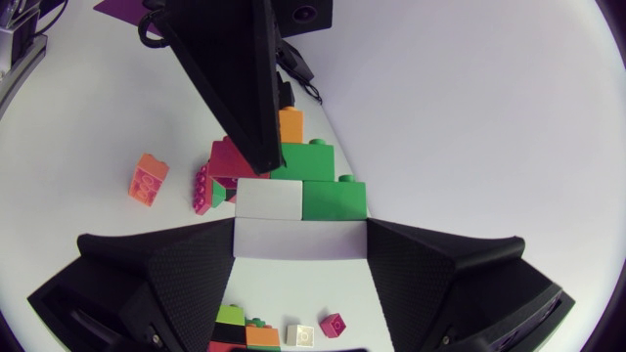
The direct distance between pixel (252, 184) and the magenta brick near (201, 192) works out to 17.2 cm.
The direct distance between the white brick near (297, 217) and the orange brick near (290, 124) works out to 5.0 cm.
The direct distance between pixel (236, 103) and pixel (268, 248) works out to 7.1 cm.
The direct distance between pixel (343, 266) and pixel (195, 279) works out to 41.1 cm.
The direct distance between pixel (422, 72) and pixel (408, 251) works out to 77.2 cm.
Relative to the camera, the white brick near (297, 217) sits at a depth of 10.9 cm.
